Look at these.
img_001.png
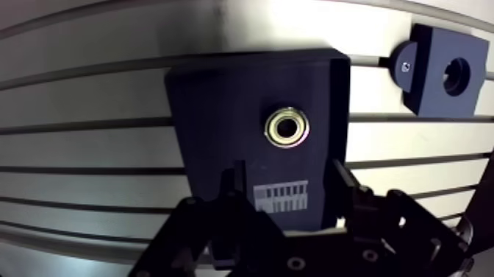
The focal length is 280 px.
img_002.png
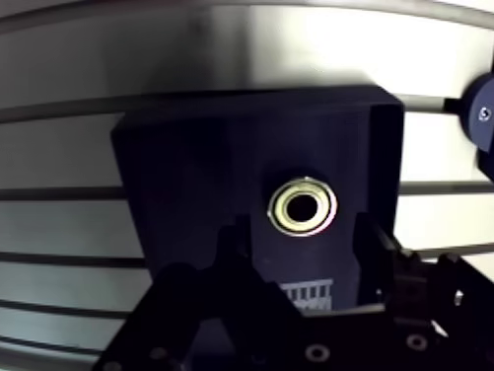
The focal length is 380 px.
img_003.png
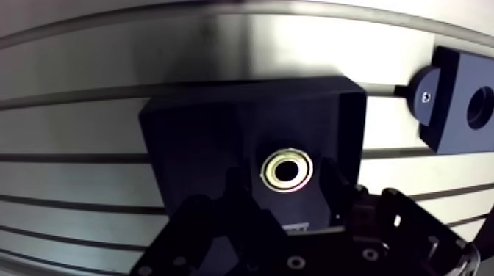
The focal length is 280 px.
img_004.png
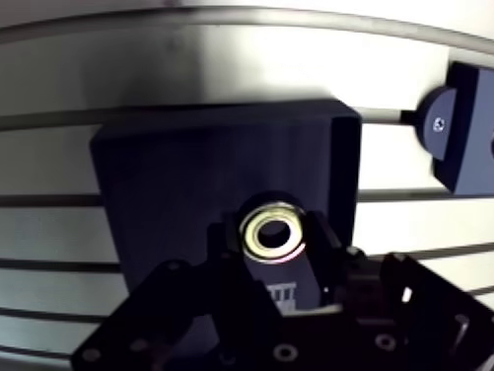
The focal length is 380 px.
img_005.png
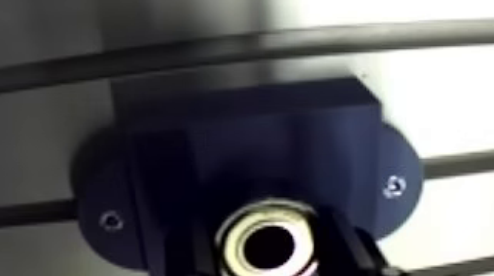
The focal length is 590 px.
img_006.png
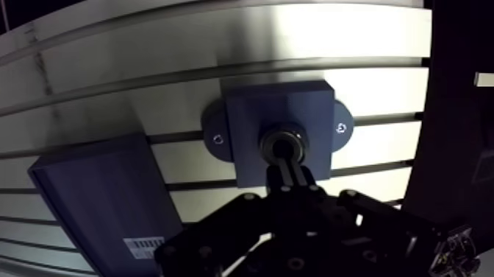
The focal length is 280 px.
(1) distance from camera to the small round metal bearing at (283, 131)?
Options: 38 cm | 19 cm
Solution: 19 cm
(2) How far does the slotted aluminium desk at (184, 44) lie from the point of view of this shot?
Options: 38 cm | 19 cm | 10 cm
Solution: 19 cm
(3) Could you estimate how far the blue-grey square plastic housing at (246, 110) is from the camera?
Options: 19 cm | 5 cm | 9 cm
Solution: 19 cm
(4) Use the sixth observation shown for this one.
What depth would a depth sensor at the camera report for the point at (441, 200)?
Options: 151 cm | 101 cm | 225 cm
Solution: 151 cm
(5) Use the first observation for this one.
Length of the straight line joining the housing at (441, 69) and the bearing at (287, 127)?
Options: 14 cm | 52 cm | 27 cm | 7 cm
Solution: 14 cm
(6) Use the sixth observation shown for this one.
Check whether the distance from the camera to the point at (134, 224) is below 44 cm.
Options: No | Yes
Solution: Yes
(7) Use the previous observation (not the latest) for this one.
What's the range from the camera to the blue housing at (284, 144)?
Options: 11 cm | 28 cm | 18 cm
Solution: 18 cm
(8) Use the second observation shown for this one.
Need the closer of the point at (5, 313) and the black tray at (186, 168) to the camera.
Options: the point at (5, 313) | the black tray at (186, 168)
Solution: the black tray at (186, 168)
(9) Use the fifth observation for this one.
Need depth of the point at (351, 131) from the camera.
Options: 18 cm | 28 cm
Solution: 18 cm
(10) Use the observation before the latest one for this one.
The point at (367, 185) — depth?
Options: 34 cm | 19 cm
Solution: 19 cm
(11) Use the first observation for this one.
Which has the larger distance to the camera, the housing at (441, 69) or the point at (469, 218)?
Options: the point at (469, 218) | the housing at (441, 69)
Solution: the point at (469, 218)
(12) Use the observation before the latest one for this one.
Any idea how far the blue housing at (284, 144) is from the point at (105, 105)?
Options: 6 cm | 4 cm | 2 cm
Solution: 6 cm
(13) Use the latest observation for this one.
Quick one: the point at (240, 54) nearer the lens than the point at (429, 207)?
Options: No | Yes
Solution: Yes
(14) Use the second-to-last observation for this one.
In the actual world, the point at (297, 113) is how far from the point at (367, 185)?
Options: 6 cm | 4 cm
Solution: 4 cm
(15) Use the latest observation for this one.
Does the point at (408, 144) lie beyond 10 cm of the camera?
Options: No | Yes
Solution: Yes
